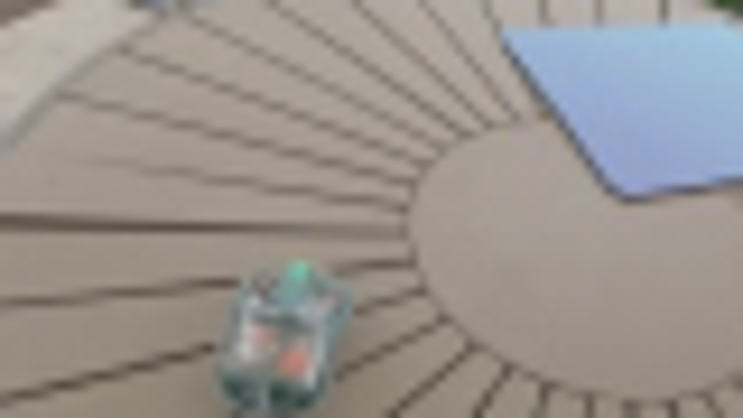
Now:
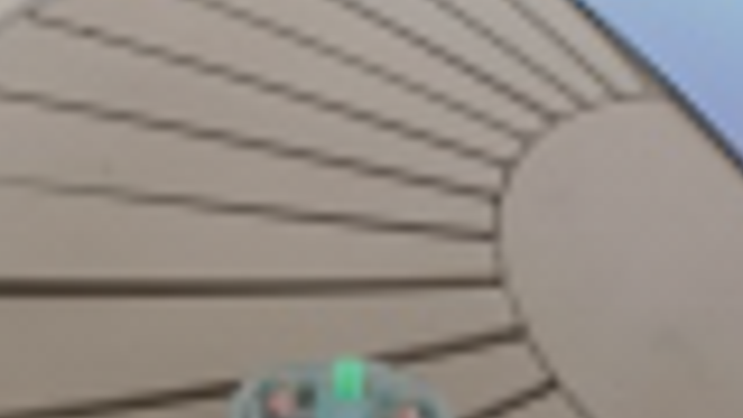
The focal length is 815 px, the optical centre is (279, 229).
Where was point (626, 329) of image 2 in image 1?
[479, 266]
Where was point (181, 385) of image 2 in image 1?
[214, 281]
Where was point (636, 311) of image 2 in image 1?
[488, 256]
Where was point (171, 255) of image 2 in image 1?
[213, 212]
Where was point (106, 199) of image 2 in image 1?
[175, 178]
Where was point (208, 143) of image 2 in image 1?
[239, 146]
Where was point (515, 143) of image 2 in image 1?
[434, 151]
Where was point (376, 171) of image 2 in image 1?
[341, 167]
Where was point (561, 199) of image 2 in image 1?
[457, 188]
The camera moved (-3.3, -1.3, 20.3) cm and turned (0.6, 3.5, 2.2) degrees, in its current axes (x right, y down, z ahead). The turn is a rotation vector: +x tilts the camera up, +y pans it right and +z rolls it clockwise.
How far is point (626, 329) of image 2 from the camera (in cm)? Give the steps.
Same point in image 1: (479, 266)
Lens distortion: too large to triangulate
Depth by eye ≈ 26.4 cm
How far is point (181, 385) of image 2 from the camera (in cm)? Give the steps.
Same point in image 1: (214, 281)
Lens distortion: small
Without the rotation = (214, 281) rotated by (-0.6, -3.5, -2.2) degrees = (166, 293)
Shift in y = 293 - 385 = -92 px
Pixels from centre = 293 - 229 = 64 px
Depth = (focal length * move down - pixels from centre * move ahead) / shift = (815 * (-1.3) - 64 * 20.3) / (-92) = (-1059.5 - 1299.2) / (-92) = -2358.7 / (-92) = 25.6 cm
